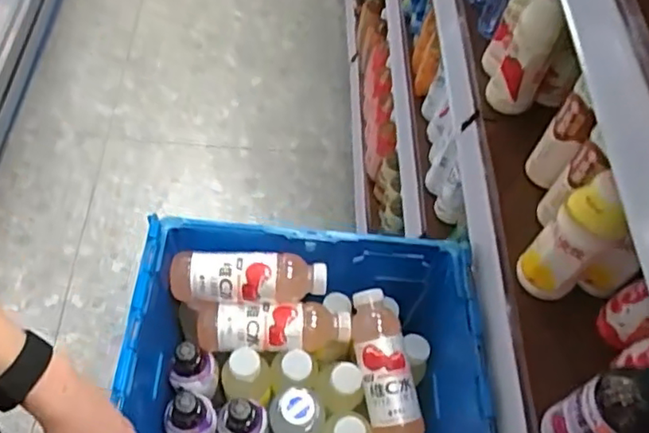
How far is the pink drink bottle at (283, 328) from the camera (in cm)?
79.6
